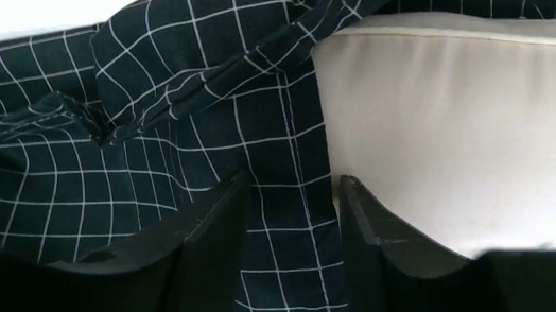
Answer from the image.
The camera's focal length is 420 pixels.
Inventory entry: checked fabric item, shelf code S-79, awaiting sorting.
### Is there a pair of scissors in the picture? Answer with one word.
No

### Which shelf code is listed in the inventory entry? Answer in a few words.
Shelf code S-79

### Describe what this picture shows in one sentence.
Two dark gripper fingers are over a dark fabric with a white grid pattern, next to a smooth cream-colored item.

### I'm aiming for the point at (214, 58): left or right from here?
left

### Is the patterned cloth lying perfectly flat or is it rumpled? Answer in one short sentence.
It is rumpled, with folds and creases.

